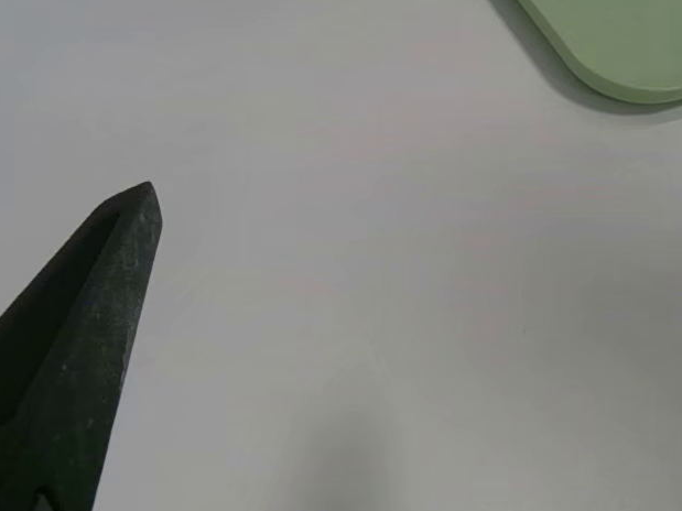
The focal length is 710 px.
how far is the surface at (x=636, y=444) from the surface at (x=67, y=36) in real life
Use centimetres. Return JSON.

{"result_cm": 29.6}

What distance separates the surface at (x=327, y=434) from the camera (centimetres)? Return JSON.

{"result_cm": 22.3}

Does the gap between the lens and the surface at (x=67, y=36) exceed 20 centimeters? Return JSON.

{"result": true}

What's the distance from my viewpoint to the surface at (x=620, y=112) (centimetres)? Return JSON.

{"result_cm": 29.6}

Tell me how far into the scene the surface at (x=636, y=444) sits, measured from the camera. Use centimetres. Return JSON.

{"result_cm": 21.7}

Please tell me the depth of the surface at (x=258, y=404) as seen from the camera. Use centimetres. Return JSON.

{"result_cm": 22.9}

Judge whether the surface at (x=123, y=450) lies more than 12 centimeters away from the camera. Return JSON.

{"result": true}

